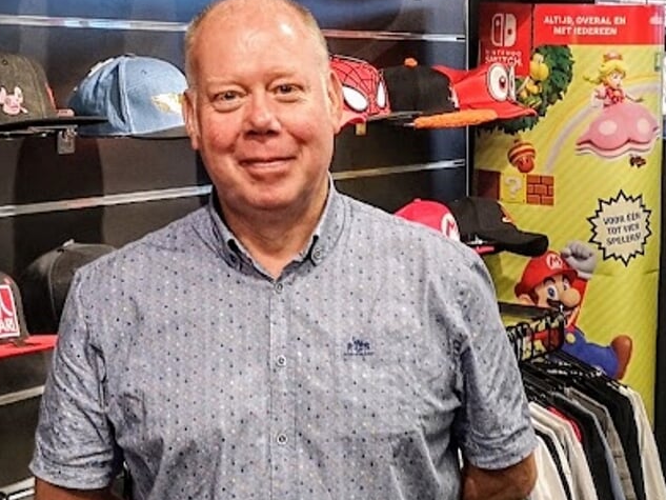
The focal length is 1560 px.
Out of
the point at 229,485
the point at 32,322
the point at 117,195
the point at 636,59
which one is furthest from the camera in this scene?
the point at 636,59

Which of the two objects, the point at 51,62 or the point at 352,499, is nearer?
the point at 352,499

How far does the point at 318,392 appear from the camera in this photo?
76.8 inches

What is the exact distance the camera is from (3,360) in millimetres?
2895

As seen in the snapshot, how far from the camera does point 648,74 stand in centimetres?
400

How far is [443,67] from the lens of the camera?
4.22 m

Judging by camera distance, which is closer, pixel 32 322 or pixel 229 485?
pixel 229 485

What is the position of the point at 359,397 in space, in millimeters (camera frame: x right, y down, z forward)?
(33, 186, 1958)

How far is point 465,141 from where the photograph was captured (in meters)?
4.40

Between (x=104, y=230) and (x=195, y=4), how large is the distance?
551 millimetres

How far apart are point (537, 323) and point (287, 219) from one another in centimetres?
190

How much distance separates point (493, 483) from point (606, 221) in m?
1.85

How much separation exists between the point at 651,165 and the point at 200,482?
223 cm

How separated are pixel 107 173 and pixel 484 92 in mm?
1160

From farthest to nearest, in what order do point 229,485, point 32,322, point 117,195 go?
point 117,195, point 32,322, point 229,485

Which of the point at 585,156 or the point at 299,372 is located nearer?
the point at 299,372

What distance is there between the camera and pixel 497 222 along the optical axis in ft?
12.7

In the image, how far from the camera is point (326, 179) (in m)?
2.07

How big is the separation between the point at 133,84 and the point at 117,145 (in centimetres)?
41

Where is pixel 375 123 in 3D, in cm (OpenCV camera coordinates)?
(11, -32, 399)

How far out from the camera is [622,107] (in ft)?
13.0

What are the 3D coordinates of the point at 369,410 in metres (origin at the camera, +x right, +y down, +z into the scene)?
(0.05, 0.20, 1.96)

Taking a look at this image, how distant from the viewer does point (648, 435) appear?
3.62 meters
